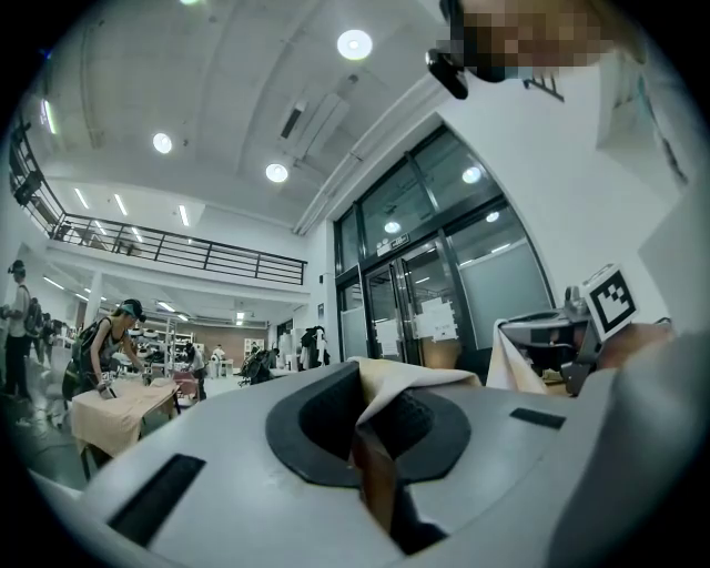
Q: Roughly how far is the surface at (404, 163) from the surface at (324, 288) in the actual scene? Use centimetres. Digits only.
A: 317
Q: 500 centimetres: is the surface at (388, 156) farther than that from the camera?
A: no
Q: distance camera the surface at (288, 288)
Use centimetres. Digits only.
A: 411
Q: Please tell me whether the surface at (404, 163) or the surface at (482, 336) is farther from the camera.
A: surface at (404, 163)
